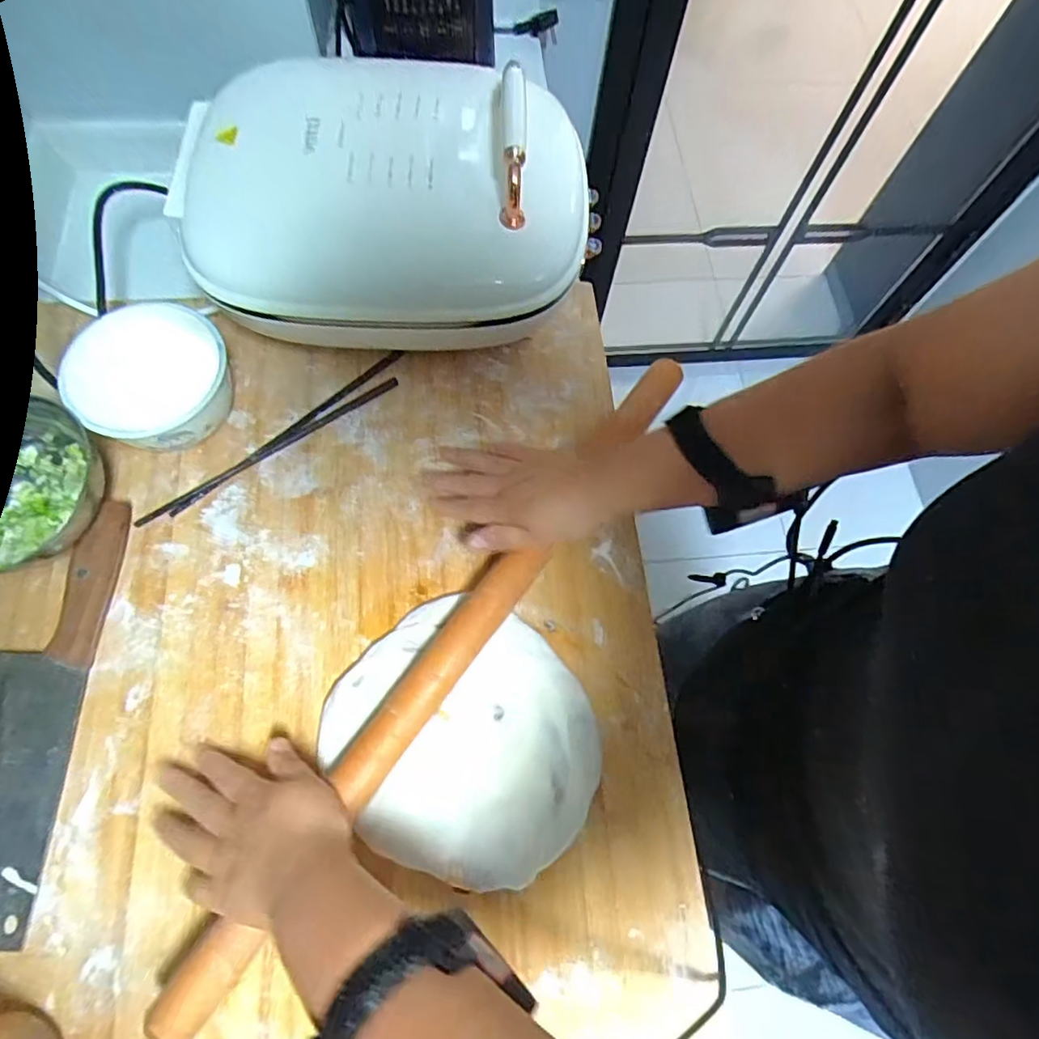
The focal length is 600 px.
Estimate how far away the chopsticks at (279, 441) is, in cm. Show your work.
Edges: (137, 527), (402, 353)
Physical size ~ 27.0 cm
Size in the image = sqrt((402 - 137)**2 + (527 - 353)**2) = 317 px
Distance = focal length * physical size / size in the image = 600 * 27.0 / 317 = 51.1 cm
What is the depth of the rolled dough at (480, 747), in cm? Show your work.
Edges: (367, 648), (560, 858)
Physical size ~ 20.7 cm
Size in the image = sqrt((560 - 367)**2 + (858 - 648)**2) = 285 px
Distance = focal length * physical size / size in the image = 600 * 20.7 / 285 = 43.6 cm
